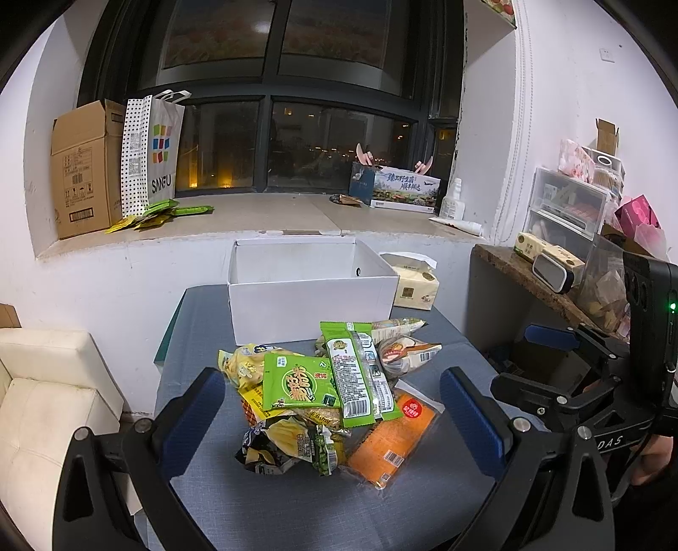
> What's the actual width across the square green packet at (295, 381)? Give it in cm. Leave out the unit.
8.8
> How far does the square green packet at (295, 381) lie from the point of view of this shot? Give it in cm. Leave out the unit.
30.0
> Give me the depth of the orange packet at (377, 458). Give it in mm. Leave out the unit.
254
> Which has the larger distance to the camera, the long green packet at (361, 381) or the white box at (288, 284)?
white box
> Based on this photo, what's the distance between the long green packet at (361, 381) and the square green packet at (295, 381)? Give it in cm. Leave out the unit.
7.9
